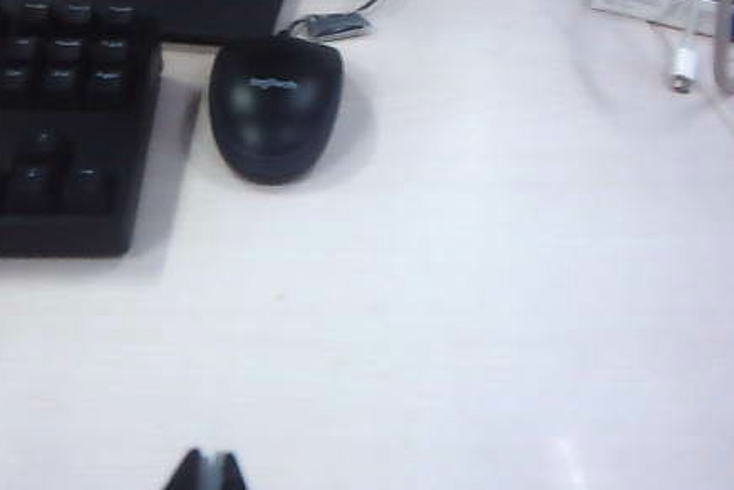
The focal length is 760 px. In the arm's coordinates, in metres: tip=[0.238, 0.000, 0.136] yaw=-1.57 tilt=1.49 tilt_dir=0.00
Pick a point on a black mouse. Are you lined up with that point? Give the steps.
Black mouse: at (277, 101)
Spot straight below the gripper: below the picture
Offset right in the picture ≈ 0.005 m
Offset up in the picture ≈ 0.227 m
Picture right, in the arm's axes = (cos(yaw), sin(yaw)) = (cos(-1.57), sin(-1.57)) = (0.001, -1.000)
Picture up, in the arm's axes = (-sin(yaw), cos(yaw)) = (1.000, 0.001)
Move = offset right · picture right + offset up · picture up = 0.005 · (0.001, -1.000) + 0.227 · (1.000, 0.001) = (0.227, -0.005) m
Target = tip + move = (0.238, 0.000) + (0.227, -0.005) = (0.465, -0.005) m
Distance to move = √(0.227² + (-0.005)²) = 0.227 m
Lined up (within 0.02 m)? 0.227 ≥ 0.02, so no
